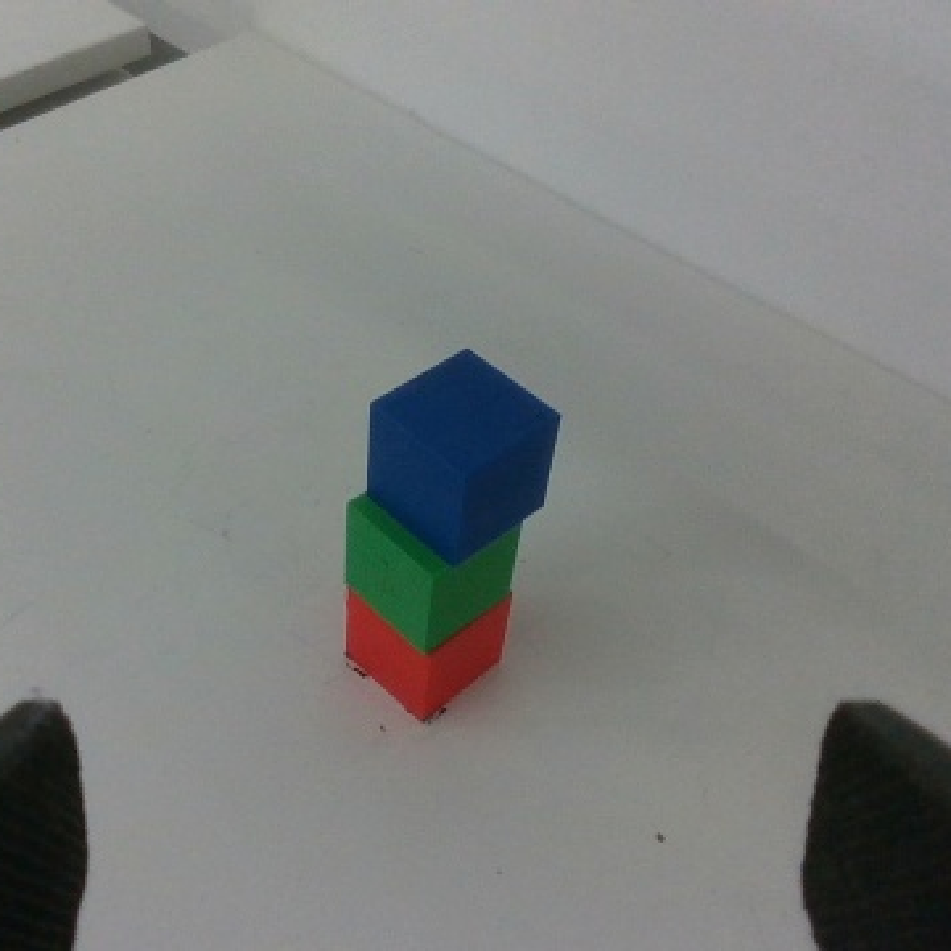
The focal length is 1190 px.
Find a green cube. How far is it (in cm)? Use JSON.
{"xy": [426, 593], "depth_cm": 45.0}
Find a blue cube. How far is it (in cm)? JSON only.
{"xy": [463, 426], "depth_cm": 42.0}
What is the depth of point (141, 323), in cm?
67.8
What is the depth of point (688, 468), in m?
0.627
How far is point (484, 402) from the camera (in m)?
0.428
